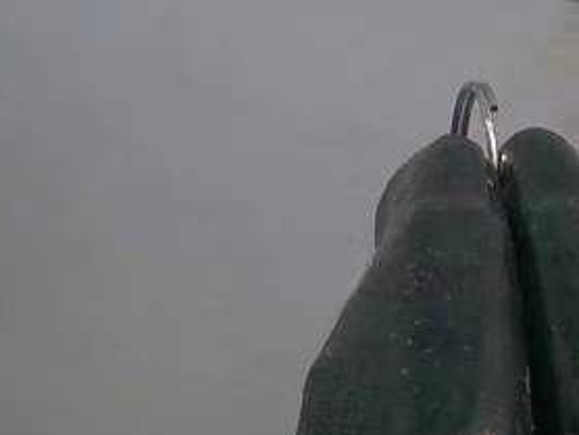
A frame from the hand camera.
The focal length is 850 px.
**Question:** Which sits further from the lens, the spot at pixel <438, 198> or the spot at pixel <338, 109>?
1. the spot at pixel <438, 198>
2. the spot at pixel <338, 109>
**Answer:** 2

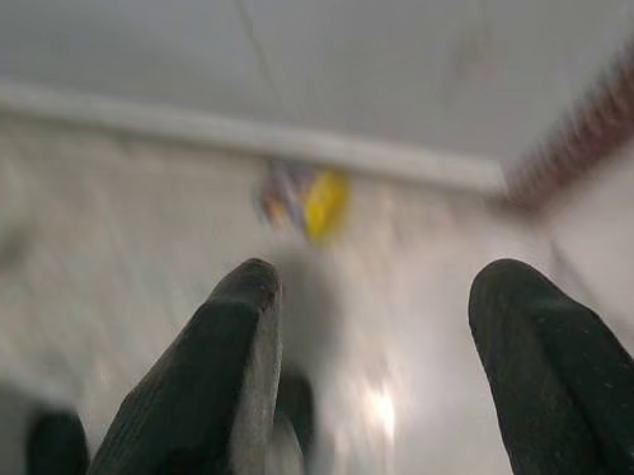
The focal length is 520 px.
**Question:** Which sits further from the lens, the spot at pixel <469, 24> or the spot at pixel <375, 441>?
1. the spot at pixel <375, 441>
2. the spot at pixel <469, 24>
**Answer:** 1

